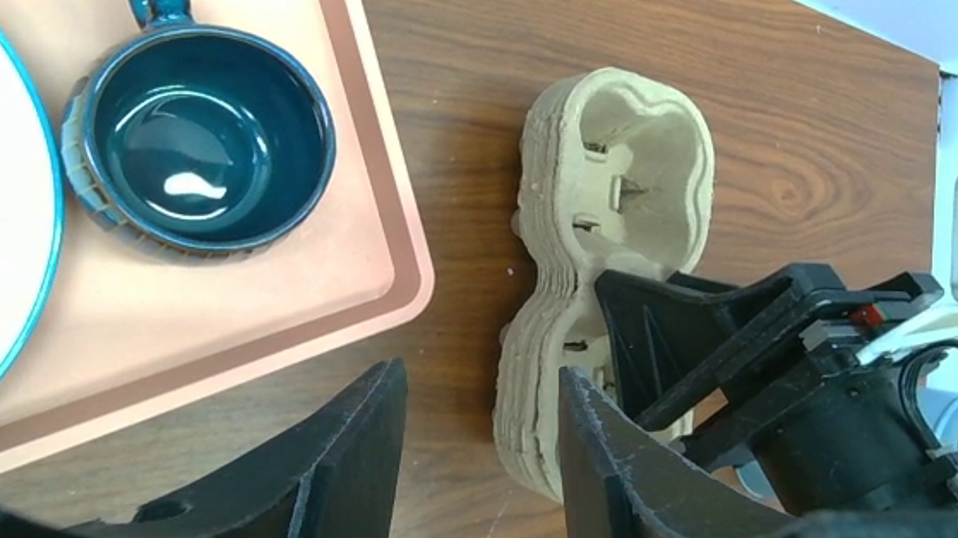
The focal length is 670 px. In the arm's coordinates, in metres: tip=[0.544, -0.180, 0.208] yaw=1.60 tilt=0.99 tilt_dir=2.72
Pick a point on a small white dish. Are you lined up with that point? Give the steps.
Small white dish: at (9, 170)
Where the gripper would land, going straight down: (274, 324)
Offset right in the picture ≈ -0.092 m
Offset up in the picture ≈ 0.057 m
Picture right, in the arm's axes = (cos(yaw), sin(yaw)) = (cos(1.60), sin(1.60)) = (-0.029, 1.000)
Picture up, in the arm's axes = (-sin(yaw), cos(yaw)) = (-1.000, -0.029)
Move = offset right * picture right + offset up * picture up = -0.092 * (-0.029, 1.000) + 0.057 * (-1.000, -0.029) = (-0.054, -0.094) m
Target = tip + move = (0.544, -0.180) + (-0.054, -0.094) = (0.490, -0.274) m
Distance to move = sqrt((-0.054)^2 + (-0.094)^2) = 0.108 m
Lined up (within 0.02 m)? 0.108 >= 0.02, so no
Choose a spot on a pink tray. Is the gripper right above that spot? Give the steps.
Pink tray: at (137, 336)
Where the gripper would land, going straight down: (274, 324)
Offset right in the picture ≈ -0.052 m
Offset up in the picture ≈ -0.002 m
Picture right, in the arm's axes = (cos(yaw), sin(yaw)) = (cos(1.60), sin(1.60)) = (-0.029, 1.000)
Picture up, in the arm's axes = (-sin(yaw), cos(yaw)) = (-1.000, -0.029)
Move = offset right * picture right + offset up * picture up = -0.052 * (-0.029, 1.000) + (-0.002) * (-1.000, -0.029) = (0.004, -0.052) m
Target = tip + move = (0.544, -0.180) + (0.004, -0.052) = (0.548, -0.232) m
Distance to move = sqrt(0.004^2 + (-0.052)^2) = 0.052 m
Lined up (within 0.02 m)? 0.052 >= 0.02, so no
